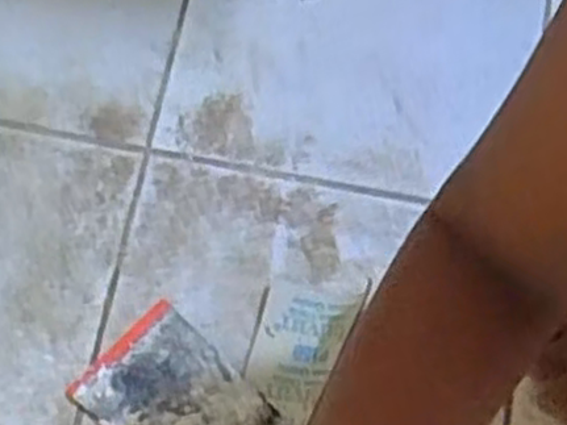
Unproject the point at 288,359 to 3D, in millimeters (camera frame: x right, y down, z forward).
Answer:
(3, 88, 558)

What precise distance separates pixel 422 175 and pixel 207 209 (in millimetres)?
141

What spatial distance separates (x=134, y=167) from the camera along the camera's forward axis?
0.604 metres

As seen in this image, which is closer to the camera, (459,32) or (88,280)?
(88,280)

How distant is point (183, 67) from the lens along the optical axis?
2.065ft

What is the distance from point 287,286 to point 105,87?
0.589ft

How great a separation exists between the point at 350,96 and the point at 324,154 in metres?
0.048

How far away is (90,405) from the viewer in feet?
1.788

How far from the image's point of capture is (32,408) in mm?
545

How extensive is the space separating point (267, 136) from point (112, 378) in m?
0.184

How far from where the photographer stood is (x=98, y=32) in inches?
24.72

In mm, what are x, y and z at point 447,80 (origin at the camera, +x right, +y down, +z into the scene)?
(111, -88, 637)

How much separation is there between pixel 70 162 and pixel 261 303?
15.2cm

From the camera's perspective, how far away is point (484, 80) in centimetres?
63.3

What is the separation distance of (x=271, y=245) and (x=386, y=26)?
0.179 meters

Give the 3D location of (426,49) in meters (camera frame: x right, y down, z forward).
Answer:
(0.098, -0.111, 0.647)

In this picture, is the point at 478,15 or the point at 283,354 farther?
the point at 478,15

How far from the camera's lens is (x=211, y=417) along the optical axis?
0.544 meters

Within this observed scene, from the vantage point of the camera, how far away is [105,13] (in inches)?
25.25

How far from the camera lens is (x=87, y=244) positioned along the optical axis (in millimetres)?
587
